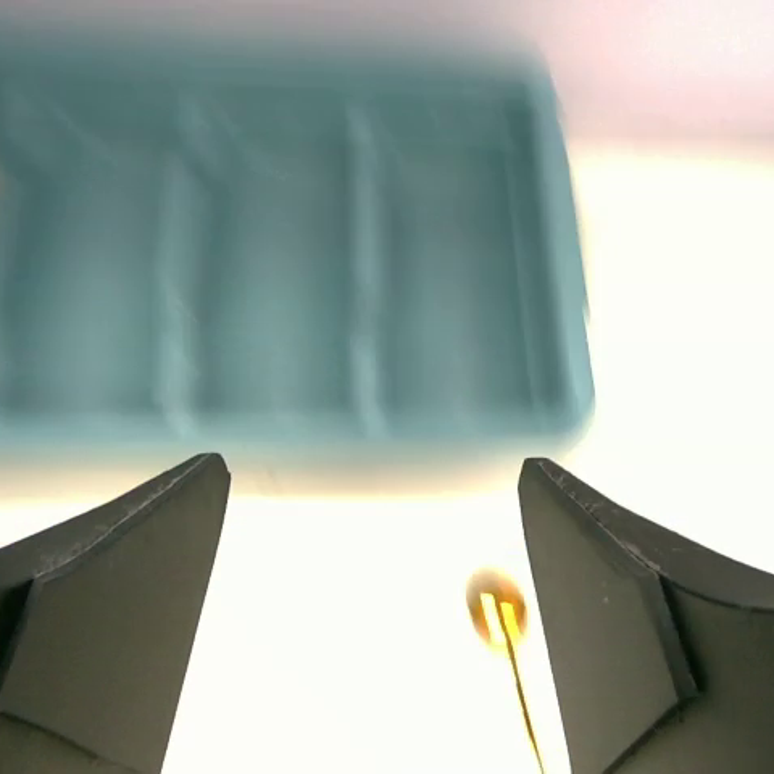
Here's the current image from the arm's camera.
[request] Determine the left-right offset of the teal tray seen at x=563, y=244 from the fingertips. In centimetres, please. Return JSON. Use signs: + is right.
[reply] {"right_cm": 11.4}
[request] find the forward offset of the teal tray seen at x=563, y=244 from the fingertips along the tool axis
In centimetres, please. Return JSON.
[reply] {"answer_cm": 25.8}
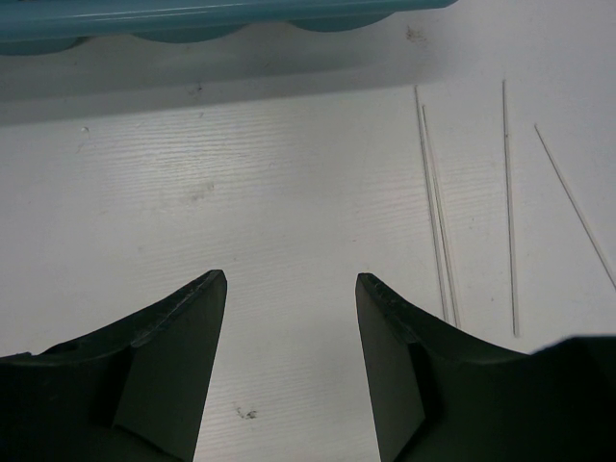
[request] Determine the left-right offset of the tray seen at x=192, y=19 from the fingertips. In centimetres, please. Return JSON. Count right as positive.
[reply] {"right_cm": -6.2}
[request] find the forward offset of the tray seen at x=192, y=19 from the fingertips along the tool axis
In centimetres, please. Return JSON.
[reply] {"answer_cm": 16.0}
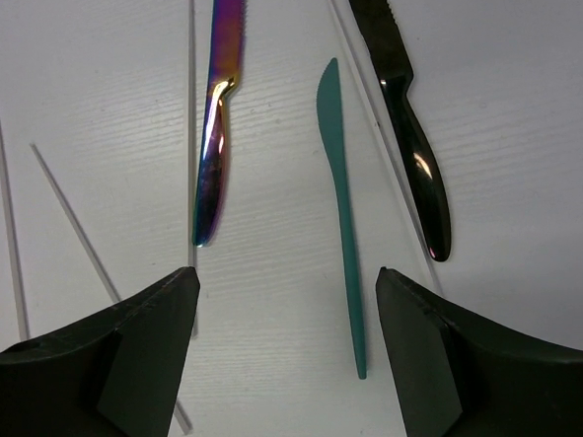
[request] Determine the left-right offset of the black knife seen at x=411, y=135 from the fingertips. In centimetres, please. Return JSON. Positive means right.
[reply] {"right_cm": 6.9}
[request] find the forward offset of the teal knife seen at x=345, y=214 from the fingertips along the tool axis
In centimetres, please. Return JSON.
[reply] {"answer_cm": 7.1}
